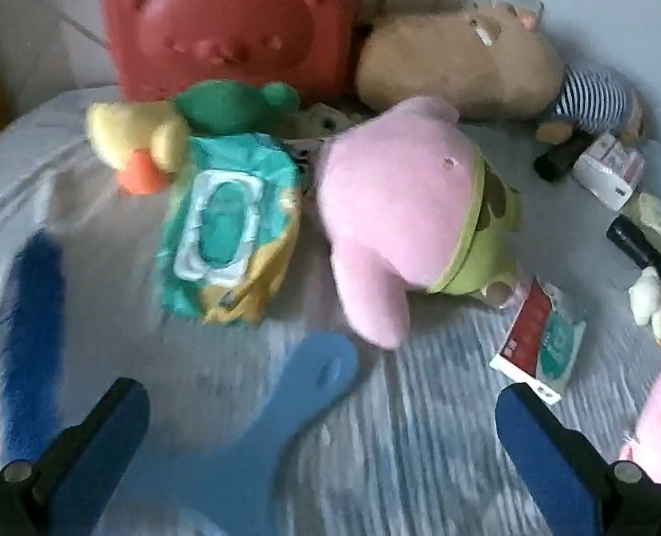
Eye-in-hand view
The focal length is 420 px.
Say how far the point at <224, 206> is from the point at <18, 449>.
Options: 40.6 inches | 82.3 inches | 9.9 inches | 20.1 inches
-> 9.9 inches
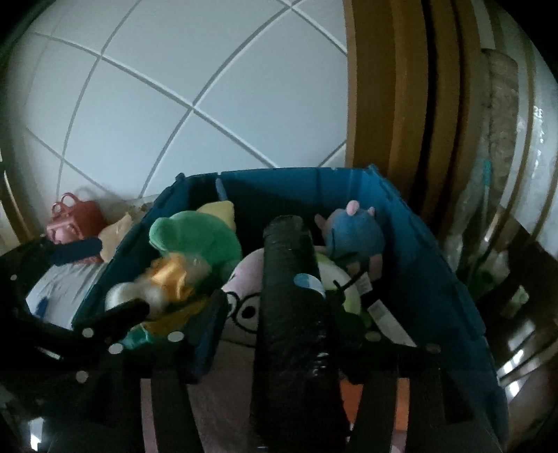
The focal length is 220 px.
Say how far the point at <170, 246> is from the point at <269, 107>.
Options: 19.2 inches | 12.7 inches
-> 19.2 inches
